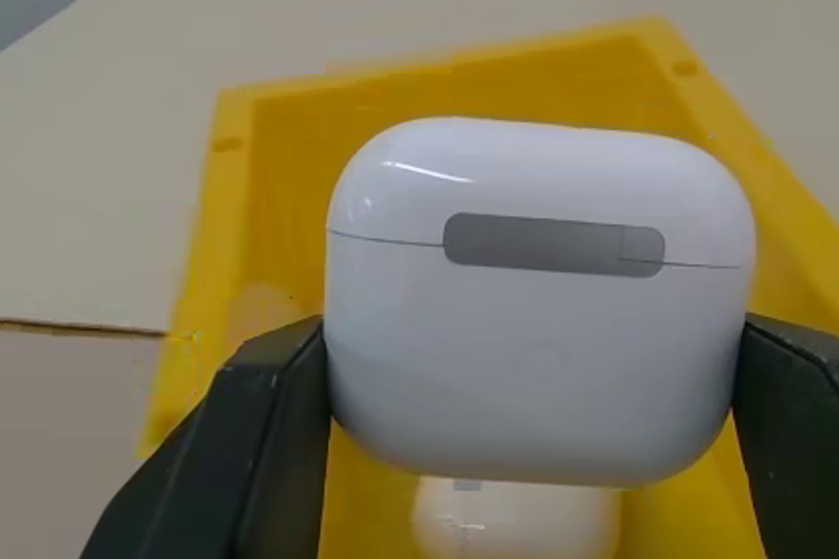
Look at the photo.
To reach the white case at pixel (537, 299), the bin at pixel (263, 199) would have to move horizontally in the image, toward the right.
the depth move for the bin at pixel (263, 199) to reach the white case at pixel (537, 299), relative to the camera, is closer
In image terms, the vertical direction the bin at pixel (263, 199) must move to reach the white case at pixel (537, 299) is down.
